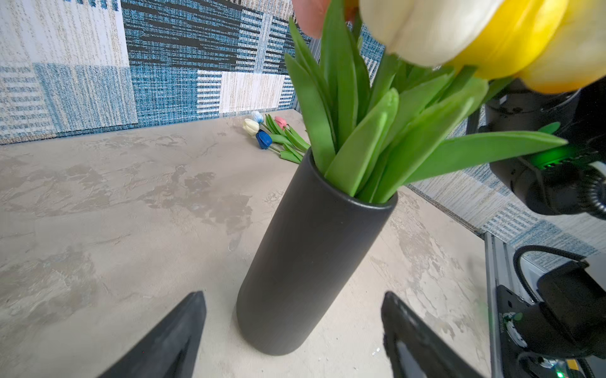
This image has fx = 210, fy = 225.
- To reach where the yellow tulip located at (518, 32) sits, must the black cylindrical vase located at (325, 227) move closer to the camera or farther from the camera?
= closer
- In the photo, which way is away from the yellow tulip located at (518, 32) for the gripper, vertically speaking?
= down
- With respect to the yellow tulip located at (518, 32), is the black cylindrical vase located at (325, 227) on the right or the left as seen in the photo?
= left
- Assuming the black cylindrical vase located at (325, 227) stays put, should the yellow tulip located at (518, 32) be carried down or up in the picture to reach it?
= down
